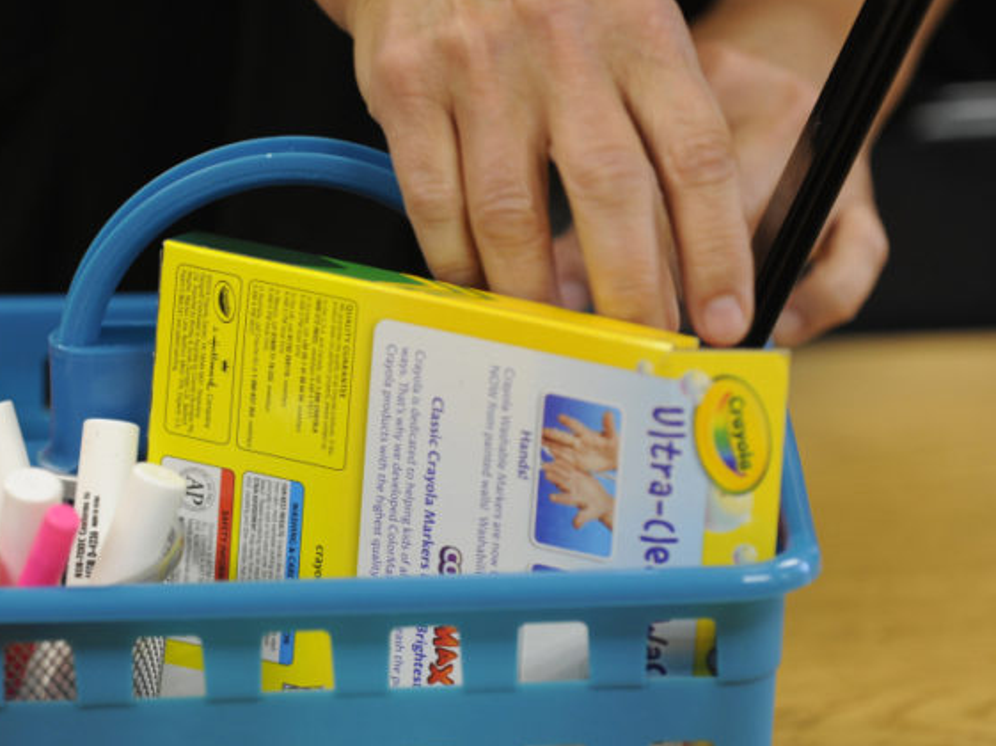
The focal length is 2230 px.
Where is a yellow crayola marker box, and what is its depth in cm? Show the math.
Location: (442, 425)
Edge pixels: (155, 388), (778, 468)
Apparent span = sqrt((778 - 155)^2 + (468 - 388)^2) = 628 px
Real span: about 15.0 cm
Distance from the camera = focal length * real span / apparent span = 2230 * 15.0 / 628 = 53.3 cm
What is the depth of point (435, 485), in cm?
53.5
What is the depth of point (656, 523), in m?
0.52
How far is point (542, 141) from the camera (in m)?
0.55
